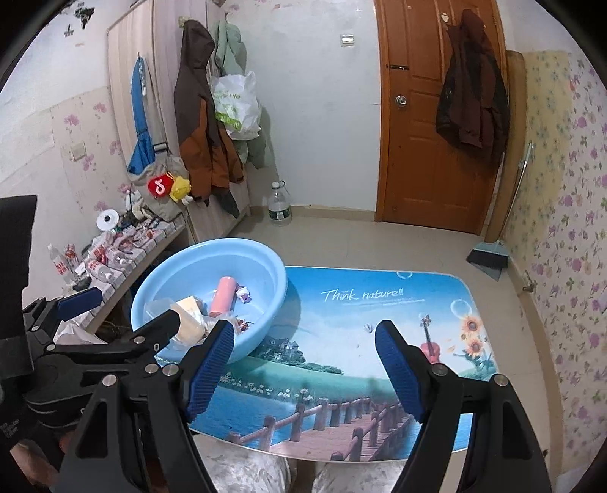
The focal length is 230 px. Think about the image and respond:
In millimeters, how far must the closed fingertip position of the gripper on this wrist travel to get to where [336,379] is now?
213

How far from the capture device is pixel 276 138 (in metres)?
1.447

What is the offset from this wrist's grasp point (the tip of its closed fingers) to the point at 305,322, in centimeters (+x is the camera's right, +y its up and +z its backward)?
(0.1, -6.7, -24.9)

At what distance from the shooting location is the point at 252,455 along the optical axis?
0.211 metres

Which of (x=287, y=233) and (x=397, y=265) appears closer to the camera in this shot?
(x=397, y=265)

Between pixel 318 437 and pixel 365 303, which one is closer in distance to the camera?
pixel 318 437

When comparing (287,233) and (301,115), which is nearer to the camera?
(301,115)

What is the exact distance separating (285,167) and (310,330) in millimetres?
1454

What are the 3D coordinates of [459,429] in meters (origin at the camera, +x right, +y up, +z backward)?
(0.210, -0.229, -0.197)

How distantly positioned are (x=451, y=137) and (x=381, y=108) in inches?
18.97

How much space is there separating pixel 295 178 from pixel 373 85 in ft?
2.864

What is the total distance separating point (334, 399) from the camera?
0.882 ft

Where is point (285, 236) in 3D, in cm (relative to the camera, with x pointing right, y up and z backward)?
(-13.2, 16.7, -160.1)

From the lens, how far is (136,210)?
0.967 metres

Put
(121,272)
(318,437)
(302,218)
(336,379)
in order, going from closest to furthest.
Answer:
(318,437), (336,379), (121,272), (302,218)

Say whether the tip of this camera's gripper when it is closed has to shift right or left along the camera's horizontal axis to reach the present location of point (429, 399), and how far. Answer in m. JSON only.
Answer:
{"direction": "right", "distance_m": 0.043}

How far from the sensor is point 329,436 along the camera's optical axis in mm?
227

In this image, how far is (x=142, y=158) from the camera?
0.826 metres

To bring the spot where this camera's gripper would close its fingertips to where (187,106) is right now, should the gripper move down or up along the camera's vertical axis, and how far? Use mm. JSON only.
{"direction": "up", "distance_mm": 719}

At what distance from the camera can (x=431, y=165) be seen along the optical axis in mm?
1293

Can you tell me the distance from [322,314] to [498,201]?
163.4 centimetres

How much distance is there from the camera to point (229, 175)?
115.1 centimetres

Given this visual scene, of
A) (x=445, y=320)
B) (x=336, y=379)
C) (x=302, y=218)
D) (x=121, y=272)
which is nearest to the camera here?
(x=336, y=379)

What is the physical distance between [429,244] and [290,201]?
1071mm

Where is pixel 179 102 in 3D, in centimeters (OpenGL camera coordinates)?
(-56.3, 71.5, -75.8)

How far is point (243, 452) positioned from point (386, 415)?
192mm

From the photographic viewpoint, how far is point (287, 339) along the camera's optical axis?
0.353 meters
